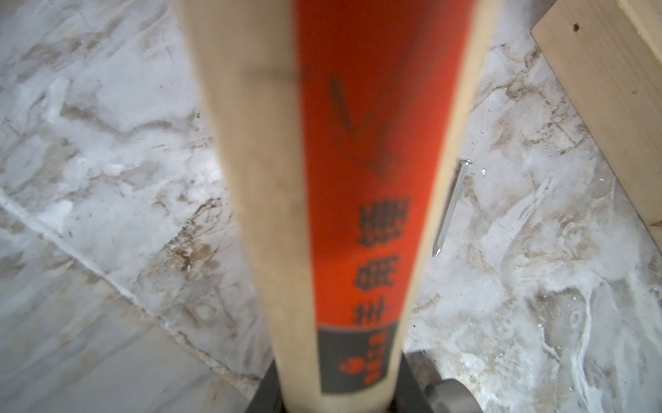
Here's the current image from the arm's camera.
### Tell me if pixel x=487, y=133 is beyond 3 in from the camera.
Yes.

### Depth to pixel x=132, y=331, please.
It's 4.8 in away.

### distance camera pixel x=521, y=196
Estimated at 5.7 in.

